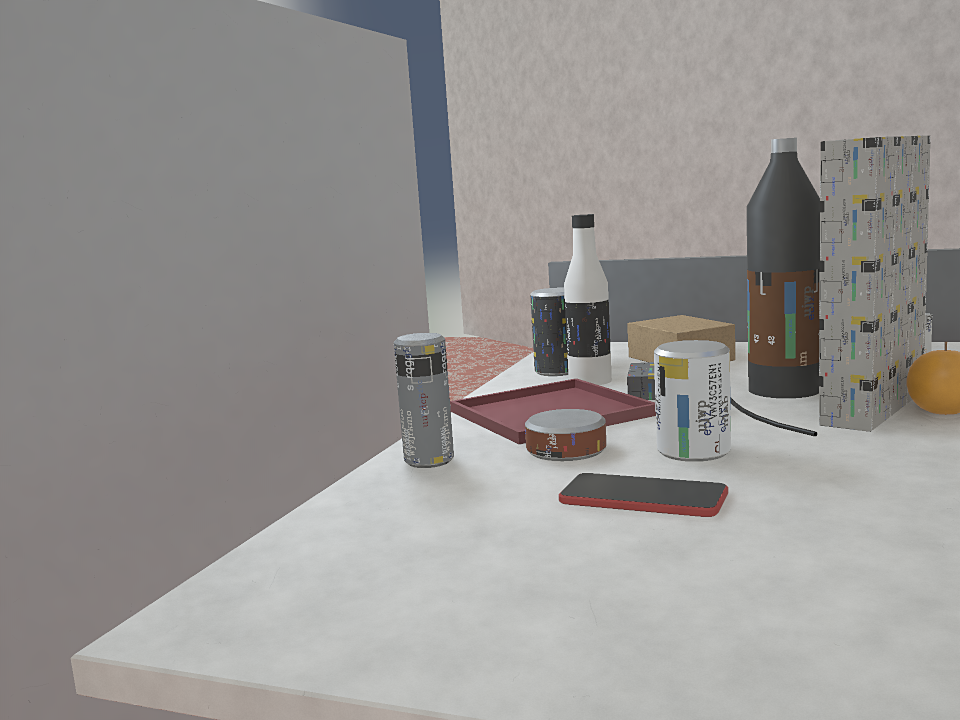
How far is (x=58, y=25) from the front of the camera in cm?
88.0

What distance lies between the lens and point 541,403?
1163 mm

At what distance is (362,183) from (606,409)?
58.8 cm

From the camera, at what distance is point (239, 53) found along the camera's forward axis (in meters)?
1.148

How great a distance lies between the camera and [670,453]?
0.911m

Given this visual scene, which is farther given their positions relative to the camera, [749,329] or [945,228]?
[945,228]

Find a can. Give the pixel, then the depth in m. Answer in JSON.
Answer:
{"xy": [549, 332], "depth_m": 1.311}

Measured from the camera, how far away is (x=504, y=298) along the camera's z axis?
225.69 inches

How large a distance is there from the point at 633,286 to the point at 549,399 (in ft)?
1.577

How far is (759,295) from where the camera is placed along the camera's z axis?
3.646 ft

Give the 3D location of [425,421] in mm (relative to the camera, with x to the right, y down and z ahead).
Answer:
(-55, 63, 928)

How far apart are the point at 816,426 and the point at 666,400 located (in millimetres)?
205

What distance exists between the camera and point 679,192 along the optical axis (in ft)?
14.150

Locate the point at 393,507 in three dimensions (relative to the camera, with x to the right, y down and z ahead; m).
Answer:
(-0.079, 0.135, 0.834)

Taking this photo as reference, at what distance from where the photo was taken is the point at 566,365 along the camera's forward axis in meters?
1.321

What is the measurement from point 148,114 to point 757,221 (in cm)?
71.0

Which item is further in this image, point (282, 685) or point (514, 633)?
point (514, 633)

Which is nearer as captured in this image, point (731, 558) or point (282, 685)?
point (282, 685)
